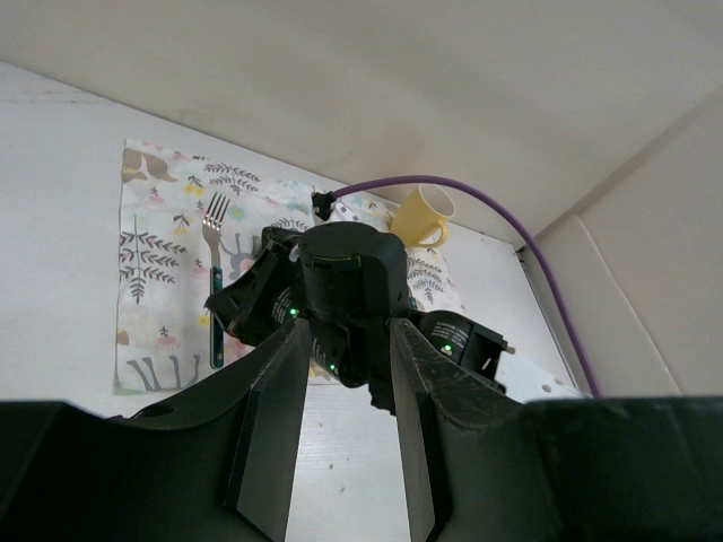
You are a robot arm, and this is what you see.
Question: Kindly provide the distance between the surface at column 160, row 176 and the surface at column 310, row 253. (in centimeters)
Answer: Just about 38.2cm.

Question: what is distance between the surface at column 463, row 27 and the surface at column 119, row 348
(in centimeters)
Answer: I'd say 59.3cm.

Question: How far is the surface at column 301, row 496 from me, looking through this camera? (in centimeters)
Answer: Around 45.1cm.

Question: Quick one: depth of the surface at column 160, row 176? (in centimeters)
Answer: Roughly 57.6cm from the viewpoint.

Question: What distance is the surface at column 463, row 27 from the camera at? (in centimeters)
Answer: The camera is 61.2cm from the surface at column 463, row 27.

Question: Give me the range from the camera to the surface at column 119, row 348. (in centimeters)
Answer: 43.1cm.

